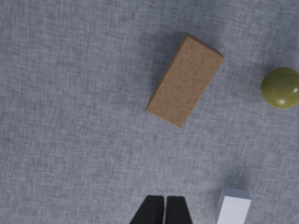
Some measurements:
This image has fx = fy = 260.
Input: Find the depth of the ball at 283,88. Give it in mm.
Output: about 209 millimetres
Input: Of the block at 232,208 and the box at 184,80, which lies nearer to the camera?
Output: the box
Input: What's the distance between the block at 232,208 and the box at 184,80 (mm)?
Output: about 164 millimetres
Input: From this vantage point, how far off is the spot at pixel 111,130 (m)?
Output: about 0.285 metres
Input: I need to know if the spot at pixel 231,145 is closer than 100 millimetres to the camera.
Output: no
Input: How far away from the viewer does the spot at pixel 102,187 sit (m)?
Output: about 0.312 metres
